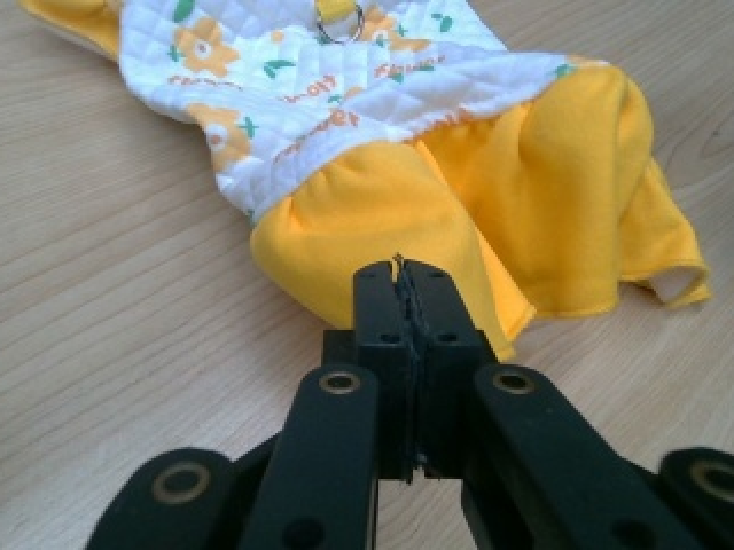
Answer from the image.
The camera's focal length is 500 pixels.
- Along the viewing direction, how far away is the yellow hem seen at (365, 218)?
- approx. 13.2cm
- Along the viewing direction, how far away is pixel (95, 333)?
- approx. 16.3cm
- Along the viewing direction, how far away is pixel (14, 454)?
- approx. 14.1cm
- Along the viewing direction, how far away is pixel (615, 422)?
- approx. 17.8cm
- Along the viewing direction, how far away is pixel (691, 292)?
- approx. 20.1cm
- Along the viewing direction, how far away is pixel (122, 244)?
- approx. 18.3cm
